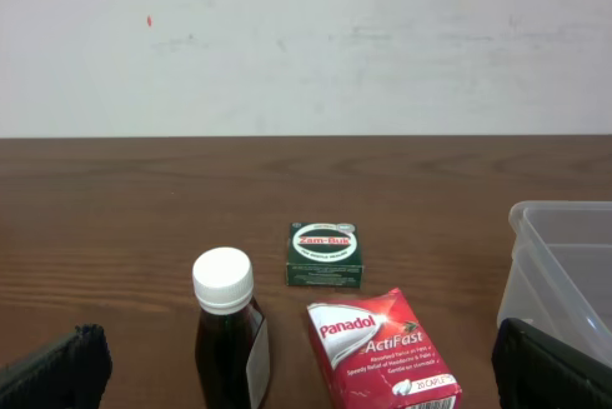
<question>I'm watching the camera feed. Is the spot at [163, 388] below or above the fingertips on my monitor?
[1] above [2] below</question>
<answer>[2] below</answer>
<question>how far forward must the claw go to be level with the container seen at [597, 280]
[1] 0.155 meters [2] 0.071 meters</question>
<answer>[1] 0.155 meters</answer>
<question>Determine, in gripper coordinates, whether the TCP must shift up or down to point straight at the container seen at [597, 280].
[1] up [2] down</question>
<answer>[2] down</answer>
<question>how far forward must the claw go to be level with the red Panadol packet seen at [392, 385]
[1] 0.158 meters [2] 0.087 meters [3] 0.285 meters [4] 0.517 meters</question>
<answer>[2] 0.087 meters</answer>
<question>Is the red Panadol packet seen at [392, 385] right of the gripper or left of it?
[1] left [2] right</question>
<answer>[2] right</answer>
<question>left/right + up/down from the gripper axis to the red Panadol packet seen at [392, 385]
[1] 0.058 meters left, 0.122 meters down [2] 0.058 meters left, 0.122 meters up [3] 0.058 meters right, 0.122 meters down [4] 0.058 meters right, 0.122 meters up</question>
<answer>[3] 0.058 meters right, 0.122 meters down</answer>
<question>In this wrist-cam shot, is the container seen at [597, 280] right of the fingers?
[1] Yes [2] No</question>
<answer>[1] Yes</answer>
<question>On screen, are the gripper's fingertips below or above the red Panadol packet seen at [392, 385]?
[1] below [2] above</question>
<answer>[2] above</answer>
